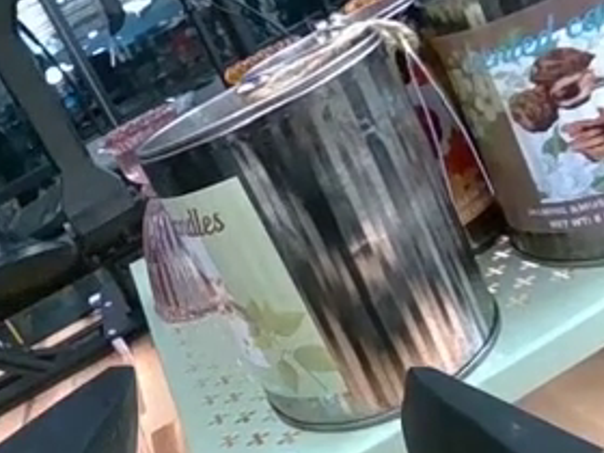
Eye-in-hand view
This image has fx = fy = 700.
Let me know the depth of the spot at pixel x=598, y=324.
20.3cm
Let me know the depth of the spot at pixel x=186, y=285.
32.1cm
Let me know the depth of the spot at pixel x=602, y=52.
19.4cm
Let me know the depth of the spot at pixel x=501, y=85.
20.6cm
Let me know the depth of the spot at pixel x=464, y=285.
20.1cm
Let me know the depth of the spot at pixel x=400, y=255.
18.6cm
At what distance from the camera does the spot at pixel x=587, y=132 appear?
20.3cm
